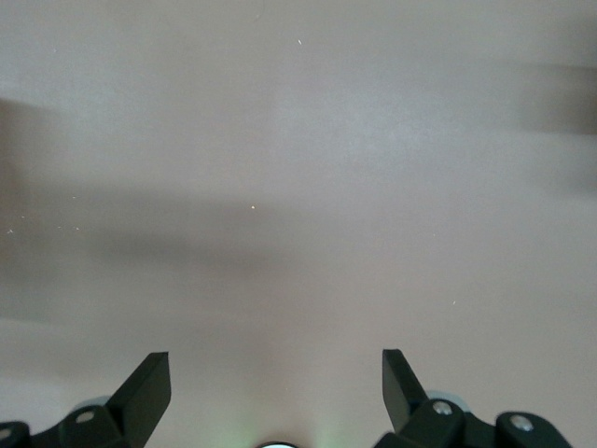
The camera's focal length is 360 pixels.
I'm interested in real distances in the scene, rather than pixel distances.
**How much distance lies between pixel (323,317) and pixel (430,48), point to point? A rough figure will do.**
About 48 cm

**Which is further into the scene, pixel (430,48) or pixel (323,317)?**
Pixel (323,317)

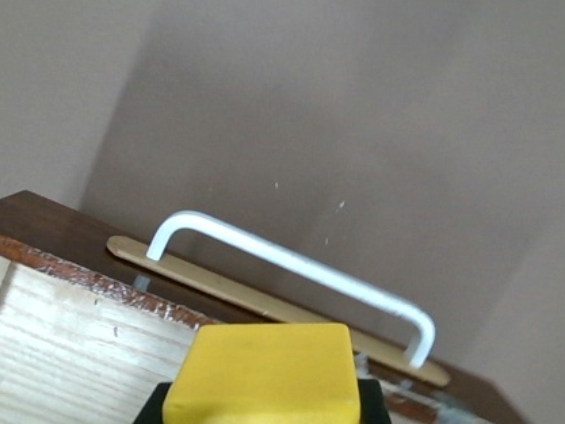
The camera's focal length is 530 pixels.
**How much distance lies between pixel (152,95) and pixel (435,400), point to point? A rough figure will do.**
About 28 cm

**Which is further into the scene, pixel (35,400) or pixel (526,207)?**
Pixel (526,207)

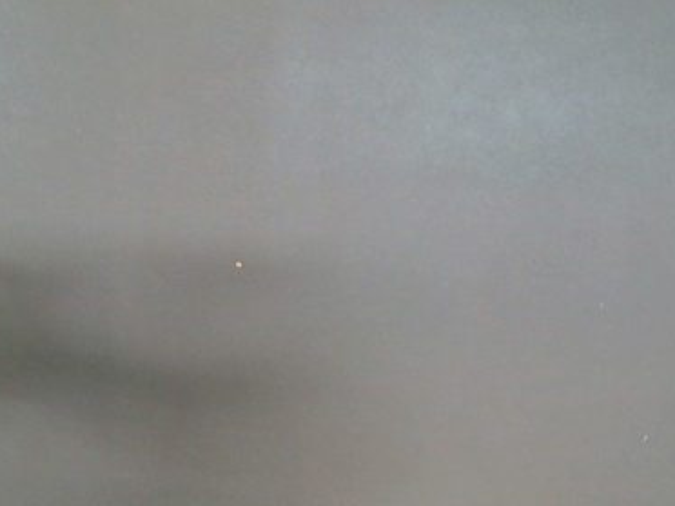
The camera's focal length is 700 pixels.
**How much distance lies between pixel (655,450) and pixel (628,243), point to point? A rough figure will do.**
About 19 cm

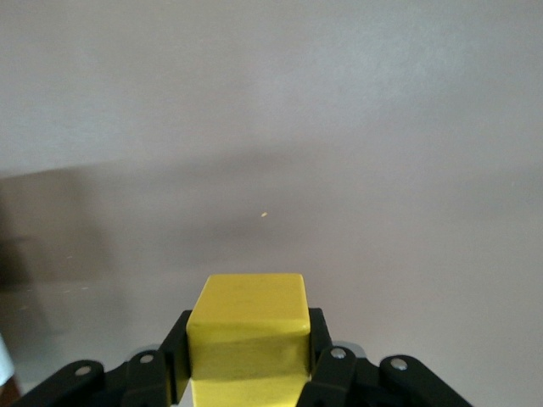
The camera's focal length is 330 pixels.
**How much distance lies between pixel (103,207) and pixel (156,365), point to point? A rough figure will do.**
About 42 cm

